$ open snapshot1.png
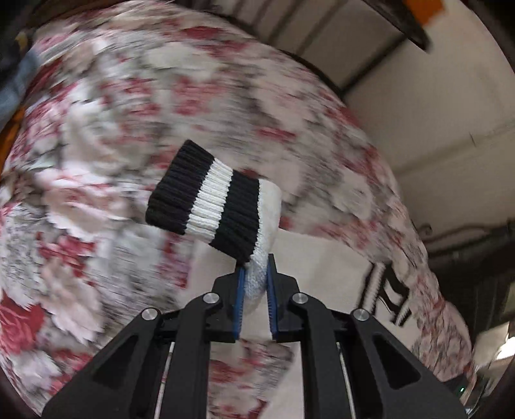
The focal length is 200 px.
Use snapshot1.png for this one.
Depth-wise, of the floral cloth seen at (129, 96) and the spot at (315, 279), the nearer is the floral cloth seen at (129, 96).
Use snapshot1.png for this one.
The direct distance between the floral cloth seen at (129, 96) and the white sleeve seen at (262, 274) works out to 9.1 inches.
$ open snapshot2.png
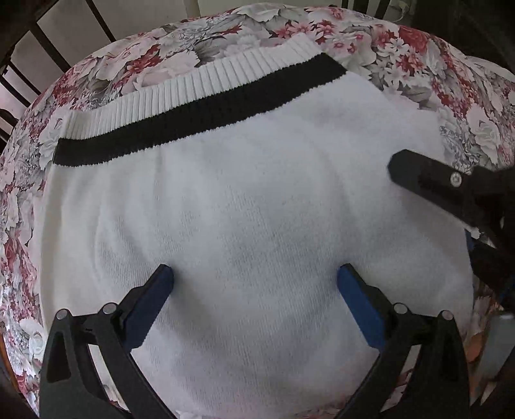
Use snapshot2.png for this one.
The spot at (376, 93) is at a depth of 4.7 inches.
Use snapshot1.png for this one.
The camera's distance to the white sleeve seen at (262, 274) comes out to 4.2 inches.
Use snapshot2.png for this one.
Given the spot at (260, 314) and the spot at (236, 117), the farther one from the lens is the spot at (236, 117).
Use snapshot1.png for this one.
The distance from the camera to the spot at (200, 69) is 8.1 inches.
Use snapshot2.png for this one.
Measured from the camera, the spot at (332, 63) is 4.6 inches away.
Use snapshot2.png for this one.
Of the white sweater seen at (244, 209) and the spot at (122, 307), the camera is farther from the white sweater seen at (244, 209).
